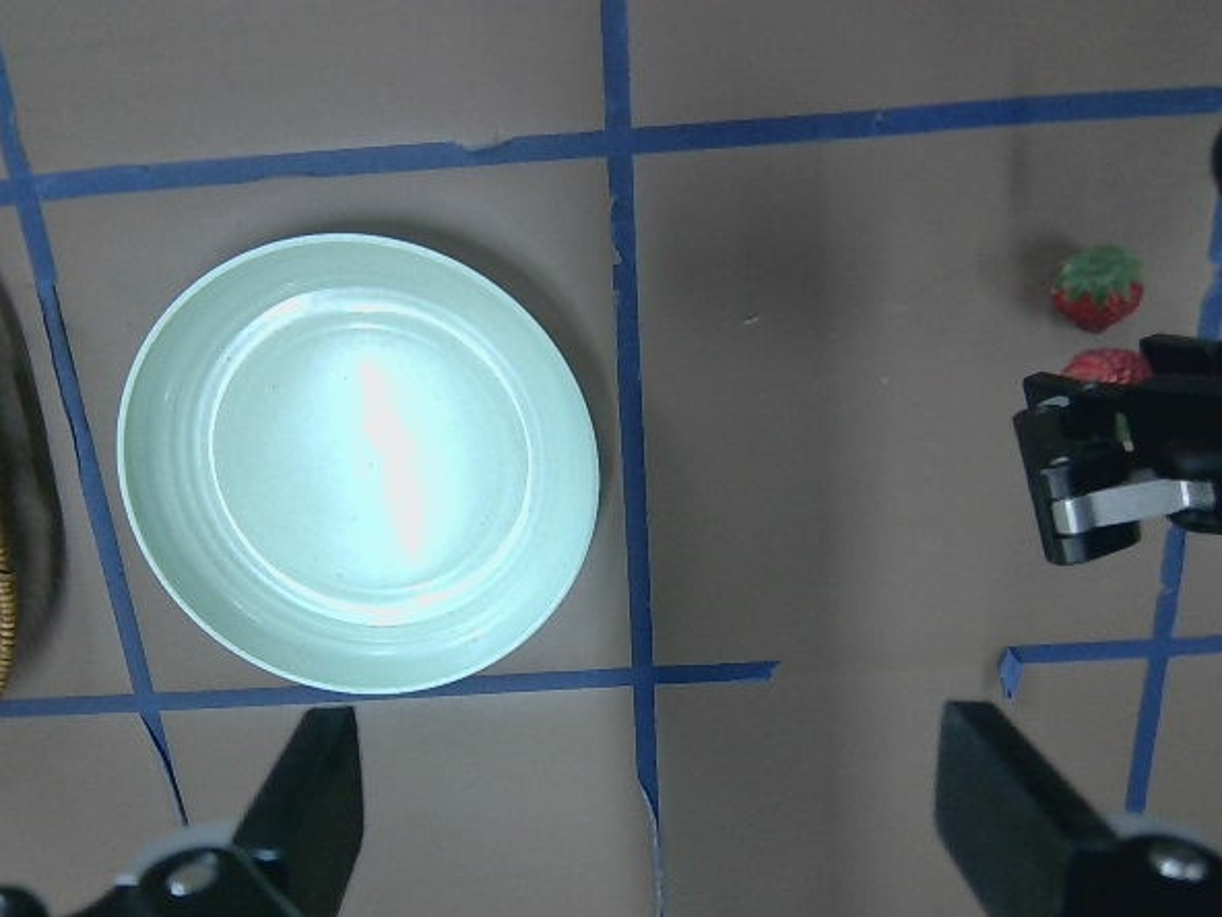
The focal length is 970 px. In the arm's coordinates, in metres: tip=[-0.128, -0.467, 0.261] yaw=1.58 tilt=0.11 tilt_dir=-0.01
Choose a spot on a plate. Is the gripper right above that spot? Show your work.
Plate: at (358, 453)
Where the gripper would land: (618, 392)
Error right in the image ≈ -0.111 m
Error up in the image ≈ -0.023 m
Image right, in the arm's axes = (cos(yaw), sin(yaw)) = (cos(1.58), sin(1.58)) = (-0.009, 1.000)
Image up, in the arm's axes = (-sin(yaw), cos(yaw)) = (-1.000, -0.009)
Move = error right × image right + error up × image up = -0.111 × (-0.009, 1.000) + (-0.023) × (-1.000, -0.009) = (0.024, -0.111) m
New position = tip + move = (-0.128, -0.467) + (0.024, -0.111) = (-0.104, -0.578) m
Length of the move = √(0.024² + (-0.111)²) = 0.114 m
Lined up (within 0.02 m)? 0.114 ≥ 0.02, so no
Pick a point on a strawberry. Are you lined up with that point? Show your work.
Strawberry: at (1101, 290)
Where the gripper would land: (618, 392)
Error right in the image ≈ 0.181 m
Error up in the image ≈ 0.042 m
Image right, in the arm's axes = (cos(yaw), sin(yaw)) = (cos(1.58), sin(1.58)) = (-0.009, 1.000)
Image up, in the arm's axes = (-sin(yaw), cos(yaw)) = (-1.000, -0.009)
Move = error right × image right + error up × image up = 0.181 × (-0.009, 1.000) + 0.042 × (-1.000, -0.009) = (-0.044, 0.181) m
New position = tip + move = (-0.128, -0.467) + (-0.044, 0.181) = (-0.172, -0.286) m
Length of the move = √((-0.044)² + 0.181²) = 0.186 m
Lined up (within 0.02 m)? 0.186 ≥ 0.02, so no
